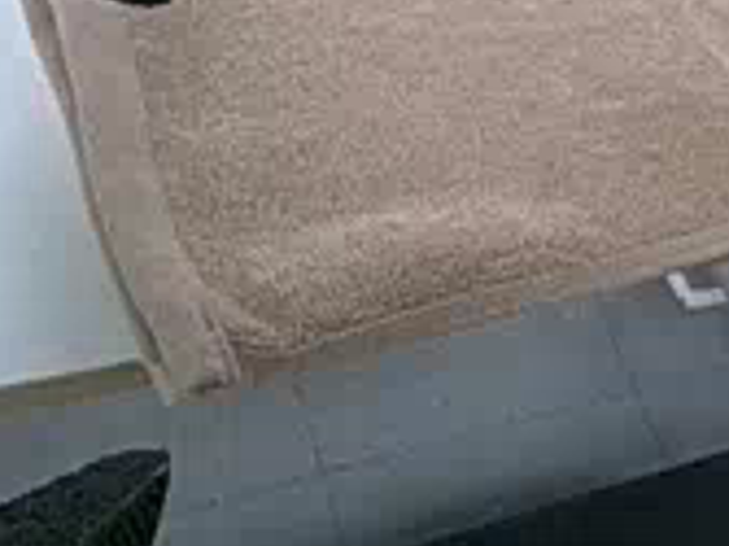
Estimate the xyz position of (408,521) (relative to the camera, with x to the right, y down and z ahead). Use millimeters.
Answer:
(51, 270, 1049)

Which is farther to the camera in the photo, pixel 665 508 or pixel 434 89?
pixel 665 508

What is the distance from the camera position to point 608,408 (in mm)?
1152

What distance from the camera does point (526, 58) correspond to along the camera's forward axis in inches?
11.43

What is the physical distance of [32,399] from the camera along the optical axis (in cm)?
22.6

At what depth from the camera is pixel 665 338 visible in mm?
1215

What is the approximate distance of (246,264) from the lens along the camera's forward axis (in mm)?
235

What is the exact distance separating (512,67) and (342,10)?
54mm

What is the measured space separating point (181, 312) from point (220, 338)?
1.0cm

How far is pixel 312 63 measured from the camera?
274 mm

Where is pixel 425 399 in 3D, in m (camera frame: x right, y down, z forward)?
(0.075, 0.148, 1.123)

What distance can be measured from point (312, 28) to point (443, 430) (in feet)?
2.863

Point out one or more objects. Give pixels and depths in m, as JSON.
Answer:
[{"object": "tan terry-cloth towel", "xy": [486, 37], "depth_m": 0.292}]

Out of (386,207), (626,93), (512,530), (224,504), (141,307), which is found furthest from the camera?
(224,504)

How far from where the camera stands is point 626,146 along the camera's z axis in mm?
279

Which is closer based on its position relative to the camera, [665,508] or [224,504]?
[665,508]

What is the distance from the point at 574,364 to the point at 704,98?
0.909 metres

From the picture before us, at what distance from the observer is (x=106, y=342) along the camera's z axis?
0.738 ft
